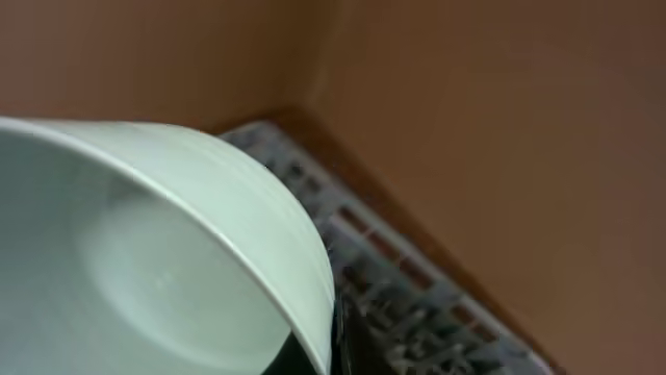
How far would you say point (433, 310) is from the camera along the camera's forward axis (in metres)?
0.40

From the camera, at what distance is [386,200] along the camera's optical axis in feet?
1.54

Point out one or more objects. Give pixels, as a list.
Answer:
- pale green bowl [156, 250]

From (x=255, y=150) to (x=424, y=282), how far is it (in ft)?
0.91

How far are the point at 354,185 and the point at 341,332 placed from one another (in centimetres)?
39.5

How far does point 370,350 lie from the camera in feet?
0.20

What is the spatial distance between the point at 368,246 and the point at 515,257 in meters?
0.18

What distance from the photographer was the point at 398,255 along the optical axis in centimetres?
41.4

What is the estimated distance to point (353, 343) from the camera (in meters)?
0.07

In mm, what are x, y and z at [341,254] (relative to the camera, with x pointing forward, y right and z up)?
(410, 14, -83)

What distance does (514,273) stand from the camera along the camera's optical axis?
42.0cm

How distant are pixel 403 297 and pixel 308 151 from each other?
0.746ft

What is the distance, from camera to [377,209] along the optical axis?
1.468 ft

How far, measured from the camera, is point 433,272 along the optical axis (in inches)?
16.09

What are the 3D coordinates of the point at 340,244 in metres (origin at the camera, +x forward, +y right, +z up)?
(0.414, 0.013, -0.071)
